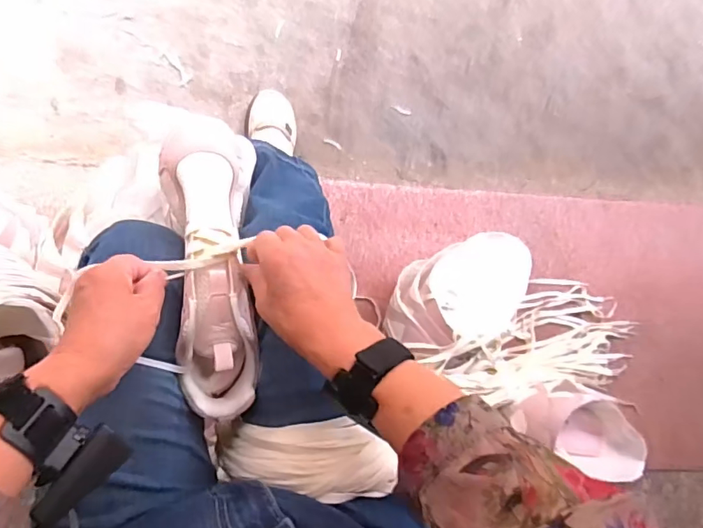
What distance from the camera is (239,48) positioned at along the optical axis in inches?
37.41

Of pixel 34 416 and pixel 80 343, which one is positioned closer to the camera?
pixel 34 416

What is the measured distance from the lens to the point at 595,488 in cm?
30.9

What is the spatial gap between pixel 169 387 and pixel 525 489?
28.4 cm

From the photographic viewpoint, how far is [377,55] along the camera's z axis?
1016 millimetres

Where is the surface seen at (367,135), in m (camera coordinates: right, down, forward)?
(0.020, -0.229, 0.975)

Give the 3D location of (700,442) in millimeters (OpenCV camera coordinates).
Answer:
(674, 357, 1072)

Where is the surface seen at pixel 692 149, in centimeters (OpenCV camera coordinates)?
(66.5, -21.9, 114.8)

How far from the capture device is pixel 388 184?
969 mm

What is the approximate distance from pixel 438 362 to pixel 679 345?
0.570m

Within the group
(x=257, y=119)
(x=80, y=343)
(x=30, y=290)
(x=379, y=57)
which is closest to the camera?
(x=80, y=343)

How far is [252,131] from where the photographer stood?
856 mm

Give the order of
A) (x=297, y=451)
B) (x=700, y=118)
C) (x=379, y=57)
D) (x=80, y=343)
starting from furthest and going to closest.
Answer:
(x=700, y=118), (x=379, y=57), (x=297, y=451), (x=80, y=343)

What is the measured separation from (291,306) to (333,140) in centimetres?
64.6

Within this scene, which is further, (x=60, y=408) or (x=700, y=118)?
(x=700, y=118)

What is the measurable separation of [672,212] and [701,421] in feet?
1.345

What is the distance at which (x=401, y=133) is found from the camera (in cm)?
99.4

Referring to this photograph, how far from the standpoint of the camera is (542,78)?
1.097 meters

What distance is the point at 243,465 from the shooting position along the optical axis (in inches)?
17.16

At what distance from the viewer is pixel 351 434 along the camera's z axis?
417mm

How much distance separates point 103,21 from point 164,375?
0.765 metres

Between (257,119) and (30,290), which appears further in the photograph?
(257,119)

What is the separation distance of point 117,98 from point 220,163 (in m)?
0.578
